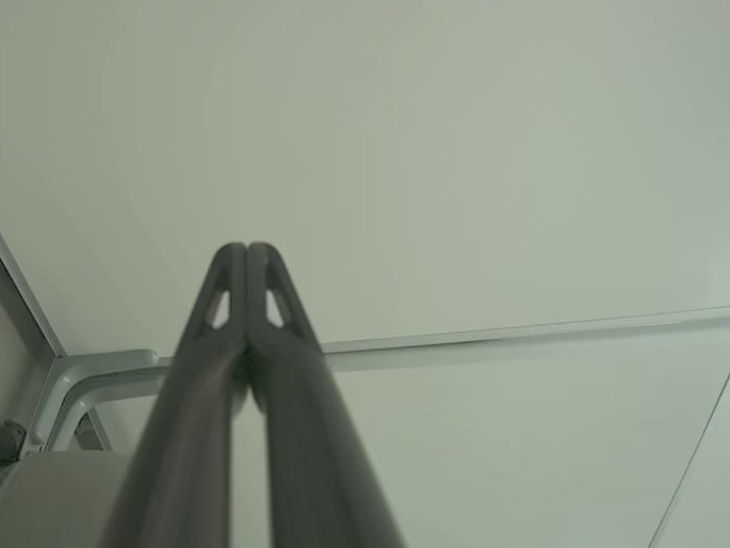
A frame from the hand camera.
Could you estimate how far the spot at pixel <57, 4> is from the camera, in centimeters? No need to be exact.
49 centimeters.
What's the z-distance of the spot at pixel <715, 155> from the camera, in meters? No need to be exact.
0.74 meters.
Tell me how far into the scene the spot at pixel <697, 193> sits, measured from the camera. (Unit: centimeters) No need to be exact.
78 centimeters.
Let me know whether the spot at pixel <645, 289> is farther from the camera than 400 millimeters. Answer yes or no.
Yes.
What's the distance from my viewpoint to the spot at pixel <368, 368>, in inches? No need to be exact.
36 inches.
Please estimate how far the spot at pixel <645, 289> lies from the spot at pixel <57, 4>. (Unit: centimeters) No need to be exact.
90 centimeters.
